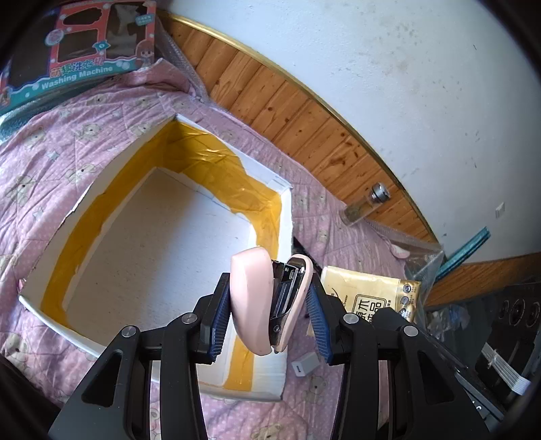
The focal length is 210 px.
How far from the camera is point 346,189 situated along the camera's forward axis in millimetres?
764

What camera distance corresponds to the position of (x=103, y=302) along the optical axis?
0.585 feet

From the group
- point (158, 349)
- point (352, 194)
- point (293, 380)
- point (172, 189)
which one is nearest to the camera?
point (158, 349)

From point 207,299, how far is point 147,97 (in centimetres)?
57.7

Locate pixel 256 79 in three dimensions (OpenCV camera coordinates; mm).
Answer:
(-34, -449, 533)

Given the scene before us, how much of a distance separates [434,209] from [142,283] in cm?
109.2

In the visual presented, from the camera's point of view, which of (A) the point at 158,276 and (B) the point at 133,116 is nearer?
(A) the point at 158,276

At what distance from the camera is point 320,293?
98 mm

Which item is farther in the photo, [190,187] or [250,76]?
[250,76]

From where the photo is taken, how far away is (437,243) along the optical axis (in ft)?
2.850

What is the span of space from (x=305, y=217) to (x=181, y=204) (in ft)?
1.078

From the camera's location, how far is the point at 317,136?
64.5 cm

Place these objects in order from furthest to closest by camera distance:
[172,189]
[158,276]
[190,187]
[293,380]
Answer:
[190,187] > [172,189] > [293,380] > [158,276]

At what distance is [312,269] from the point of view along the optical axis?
0.111 meters

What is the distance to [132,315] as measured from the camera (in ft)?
0.639

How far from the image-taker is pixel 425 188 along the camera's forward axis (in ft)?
2.277

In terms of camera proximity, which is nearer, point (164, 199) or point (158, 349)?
point (158, 349)

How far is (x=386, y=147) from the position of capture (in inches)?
24.55

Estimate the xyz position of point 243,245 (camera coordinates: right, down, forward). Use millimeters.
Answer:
(-43, 37, 369)

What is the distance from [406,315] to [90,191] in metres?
0.280

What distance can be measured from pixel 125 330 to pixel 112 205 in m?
0.217

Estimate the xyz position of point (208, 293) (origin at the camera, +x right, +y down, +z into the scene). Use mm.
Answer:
(-85, 99, 280)

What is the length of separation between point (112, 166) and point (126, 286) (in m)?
0.145
